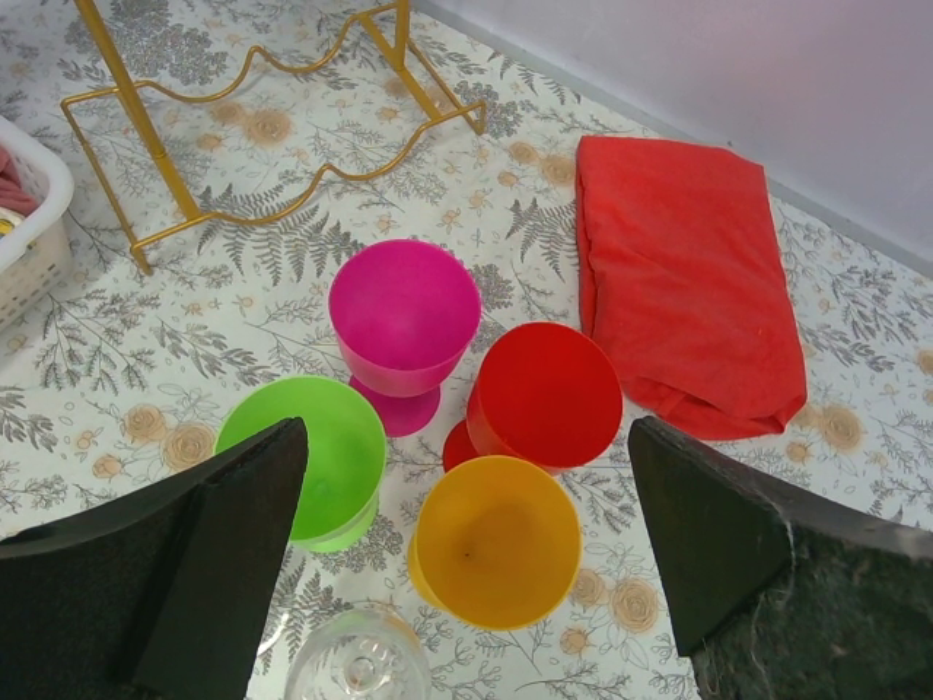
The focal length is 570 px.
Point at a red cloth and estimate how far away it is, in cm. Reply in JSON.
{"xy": [685, 305], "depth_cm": 50.1}
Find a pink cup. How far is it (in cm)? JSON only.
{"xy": [403, 302], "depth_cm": 37.8}
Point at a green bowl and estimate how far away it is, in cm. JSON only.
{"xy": [338, 502], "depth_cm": 30.8}
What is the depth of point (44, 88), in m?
0.53
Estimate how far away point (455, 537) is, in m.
0.34
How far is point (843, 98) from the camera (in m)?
0.55
